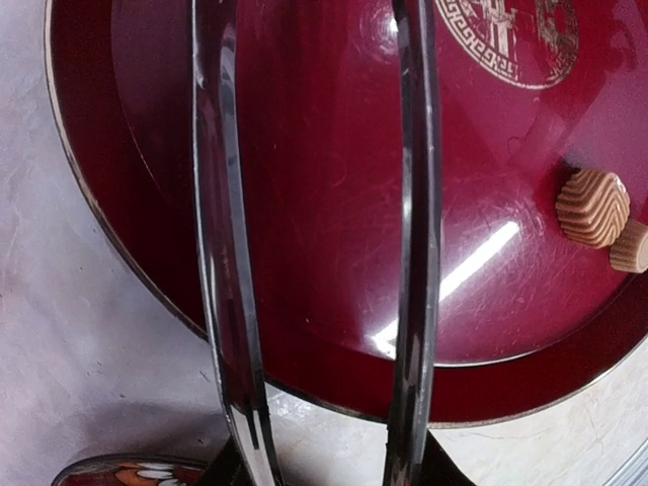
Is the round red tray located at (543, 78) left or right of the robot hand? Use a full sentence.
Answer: To line up with the round red tray located at (543, 78), the gripper must shift right.
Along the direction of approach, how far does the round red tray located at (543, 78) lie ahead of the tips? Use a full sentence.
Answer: In the pointing direction, the distance still to close between the jaws and the round red tray located at (543, 78) is 5.9 cm.
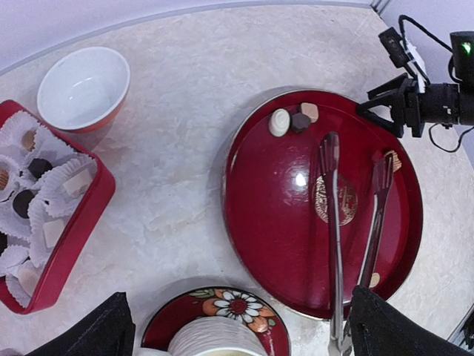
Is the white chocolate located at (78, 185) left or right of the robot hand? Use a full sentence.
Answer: To line up with the white chocolate located at (78, 185), the gripper must shift left.
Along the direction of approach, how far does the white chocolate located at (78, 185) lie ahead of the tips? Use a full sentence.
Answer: In the pointing direction, the distance still to close between the jaws and the white chocolate located at (78, 185) is 15.7 cm.
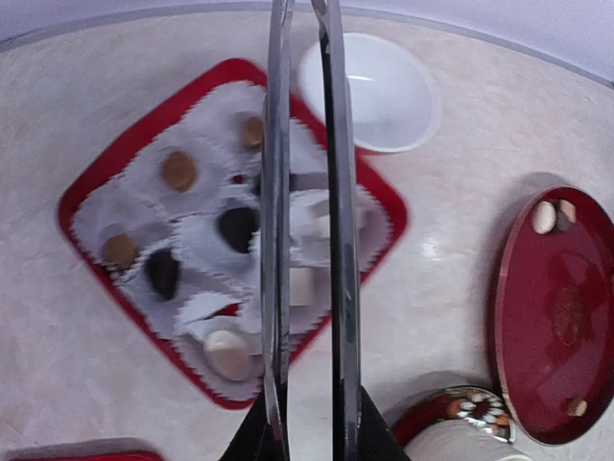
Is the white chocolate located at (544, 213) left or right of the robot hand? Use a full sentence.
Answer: To line up with the white chocolate located at (544, 213), the gripper must shift right.
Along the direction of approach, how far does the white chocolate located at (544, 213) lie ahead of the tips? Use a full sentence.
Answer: In the pointing direction, the distance still to close between the jaws and the white chocolate located at (544, 213) is 22.0 cm.
